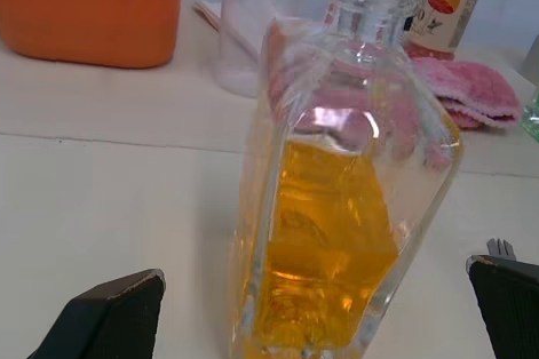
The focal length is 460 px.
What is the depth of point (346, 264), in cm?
15.0
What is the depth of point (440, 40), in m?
0.515
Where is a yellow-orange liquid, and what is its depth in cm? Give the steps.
Location: (333, 248)
Edges: (269, 242), (390, 266)
Apparent span = √((390 − 269)² + (266 − 242)²) = 123 px
Physical span ≈ 4.1 cm
Depth = focal length × physical span ÷ apparent span = 460 × 4.1 ÷ 123 = 15.3 cm
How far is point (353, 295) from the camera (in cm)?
15.9
